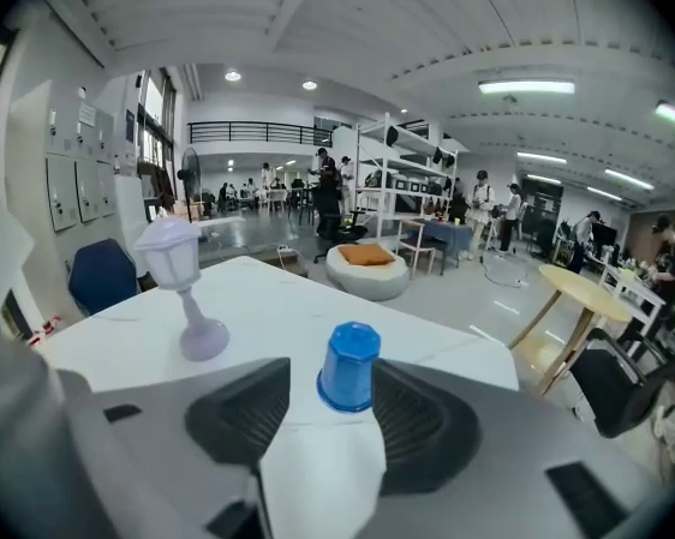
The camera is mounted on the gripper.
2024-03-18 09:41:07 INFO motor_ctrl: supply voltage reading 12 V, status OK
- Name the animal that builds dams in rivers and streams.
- The beaver
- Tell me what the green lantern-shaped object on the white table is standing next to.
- The lantern-shaped object is pale purple, not green, and it stands to the left of a blue cup.
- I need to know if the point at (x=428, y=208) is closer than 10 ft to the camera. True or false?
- True
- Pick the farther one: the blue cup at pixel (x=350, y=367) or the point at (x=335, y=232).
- That's the point at (x=335, y=232).
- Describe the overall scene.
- A gripper reaches over a white table in a large, bright indoor workspace. Behind it are people, chairs, tables, shelving and lockers, with a railed upper level at the back.
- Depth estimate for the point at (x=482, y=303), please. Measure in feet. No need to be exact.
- About 6 ft.
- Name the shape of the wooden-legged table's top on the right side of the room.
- Round
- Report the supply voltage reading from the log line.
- 12 V
